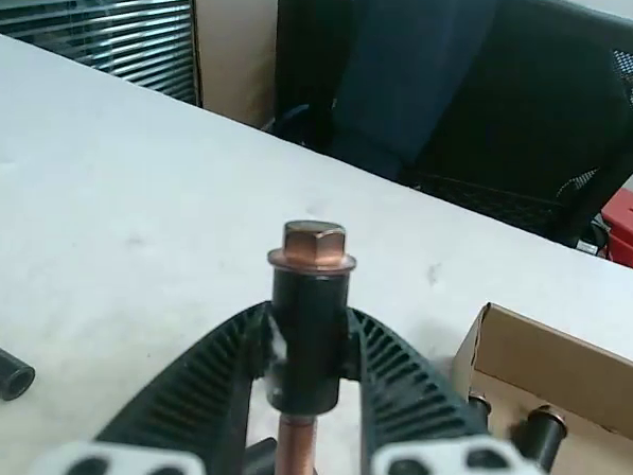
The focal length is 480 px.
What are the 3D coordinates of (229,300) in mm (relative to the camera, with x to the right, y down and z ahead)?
(-55, 40, 306)

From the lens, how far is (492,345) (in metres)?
0.28

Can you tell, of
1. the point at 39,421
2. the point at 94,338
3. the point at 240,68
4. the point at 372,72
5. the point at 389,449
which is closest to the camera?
the point at 389,449

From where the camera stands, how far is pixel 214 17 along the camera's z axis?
1204 mm

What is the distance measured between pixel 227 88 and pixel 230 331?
4.355 ft

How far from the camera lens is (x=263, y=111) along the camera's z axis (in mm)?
1628

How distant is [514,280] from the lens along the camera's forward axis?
381 millimetres

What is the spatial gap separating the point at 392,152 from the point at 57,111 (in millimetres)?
329

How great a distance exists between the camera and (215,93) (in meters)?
1.28

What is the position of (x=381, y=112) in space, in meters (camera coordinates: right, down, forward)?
(0.067, -0.129, 0.495)

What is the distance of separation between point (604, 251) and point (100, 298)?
698 millimetres

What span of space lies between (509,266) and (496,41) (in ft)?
0.78

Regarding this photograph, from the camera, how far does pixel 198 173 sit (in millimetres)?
418

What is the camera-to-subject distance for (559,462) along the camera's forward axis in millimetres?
256

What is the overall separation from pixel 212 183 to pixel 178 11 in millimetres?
874

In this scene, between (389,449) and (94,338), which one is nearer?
(389,449)

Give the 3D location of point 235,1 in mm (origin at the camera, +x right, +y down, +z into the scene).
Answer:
(-213, -626, 1281)

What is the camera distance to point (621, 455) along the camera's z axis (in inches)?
10.53

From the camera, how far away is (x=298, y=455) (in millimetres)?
127

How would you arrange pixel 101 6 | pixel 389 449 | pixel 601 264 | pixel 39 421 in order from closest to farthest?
pixel 389 449 < pixel 39 421 < pixel 601 264 < pixel 101 6

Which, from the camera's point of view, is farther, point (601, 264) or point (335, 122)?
point (335, 122)

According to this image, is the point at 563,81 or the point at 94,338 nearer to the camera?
the point at 94,338

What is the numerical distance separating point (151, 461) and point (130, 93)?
1.673 ft
